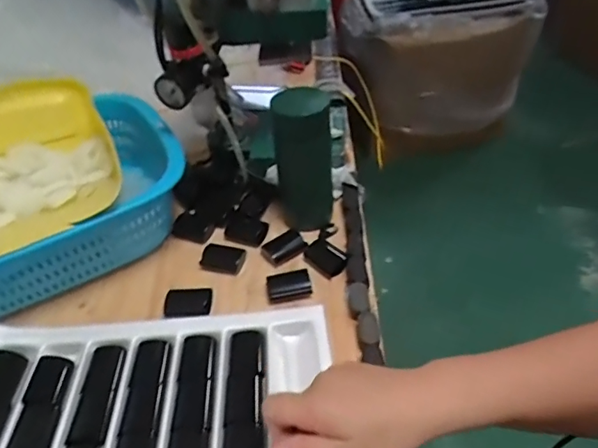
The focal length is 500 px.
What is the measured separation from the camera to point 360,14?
1.709 meters

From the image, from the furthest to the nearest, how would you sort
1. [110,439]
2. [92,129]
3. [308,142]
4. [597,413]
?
1. [92,129]
2. [308,142]
3. [110,439]
4. [597,413]

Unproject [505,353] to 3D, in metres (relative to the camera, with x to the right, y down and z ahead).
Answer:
(0.155, 0.098, 0.374)

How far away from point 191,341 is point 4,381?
0.174 metres

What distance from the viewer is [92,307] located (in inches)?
21.70

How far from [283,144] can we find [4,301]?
0.337 metres

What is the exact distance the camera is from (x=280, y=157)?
56.9 centimetres

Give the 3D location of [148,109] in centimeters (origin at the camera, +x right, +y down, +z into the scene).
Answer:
(-19.9, -15.2, 65.6)

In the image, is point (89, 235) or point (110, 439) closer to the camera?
point (110, 439)

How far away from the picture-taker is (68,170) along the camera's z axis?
611mm

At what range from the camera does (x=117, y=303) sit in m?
0.554

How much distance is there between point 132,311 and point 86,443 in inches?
6.15

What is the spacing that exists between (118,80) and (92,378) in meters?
0.445

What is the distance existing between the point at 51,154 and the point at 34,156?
0.022 m

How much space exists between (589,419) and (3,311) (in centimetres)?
54.4

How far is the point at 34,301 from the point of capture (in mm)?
536

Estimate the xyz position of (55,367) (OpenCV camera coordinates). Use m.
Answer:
(-0.233, 0.138, 0.476)

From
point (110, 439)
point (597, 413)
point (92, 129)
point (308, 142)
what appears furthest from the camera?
point (92, 129)

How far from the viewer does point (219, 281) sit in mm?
554

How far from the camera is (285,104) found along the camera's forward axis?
52.0 centimetres

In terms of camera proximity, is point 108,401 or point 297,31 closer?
point 108,401

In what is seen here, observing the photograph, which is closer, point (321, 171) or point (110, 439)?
point (110, 439)

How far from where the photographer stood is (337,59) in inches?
37.77
